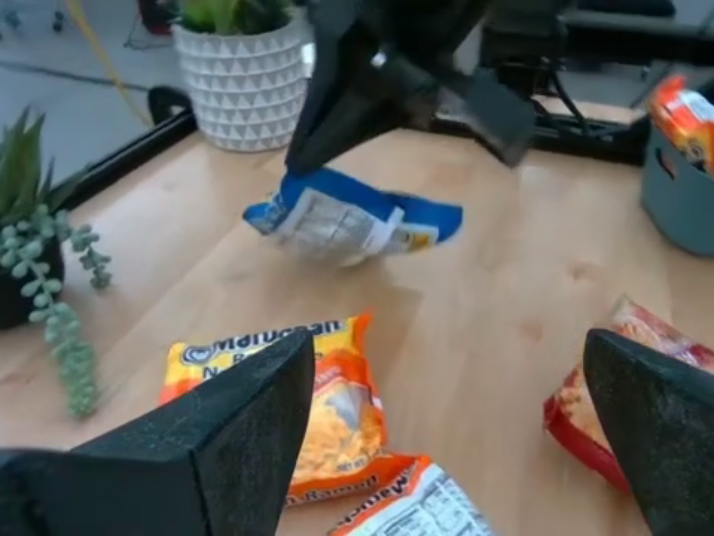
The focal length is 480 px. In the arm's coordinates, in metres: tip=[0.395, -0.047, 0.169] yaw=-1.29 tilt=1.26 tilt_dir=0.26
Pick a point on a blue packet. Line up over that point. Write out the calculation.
Blue packet: pixel (351, 224)
Where the gripper would land: below the image
Gap right in the image: about -0.042 m
Gap up in the image: about 0.188 m
Image right, in the arm's axes = (cos(yaw), sin(yaw)) = (cos(-1.29), sin(-1.29)) = (0.277, -0.961)
Image up, in the arm's axes = (-sin(yaw), cos(yaw)) = (0.961, 0.277)
Move = gap right * image right + gap up * image up = -0.042 * (0.277, -0.961) + 0.188 * (0.961, 0.277) = (0.169, 0.092) m
New position = tip + move = (0.395, -0.047) + (0.169, 0.092) = (0.564, 0.045) m
Distance to move = sqrt(0.169^2 + 0.092^2) = 0.192 m
Lined up before the move (within 0.02 m)? 0.192 >= 0.02, so no
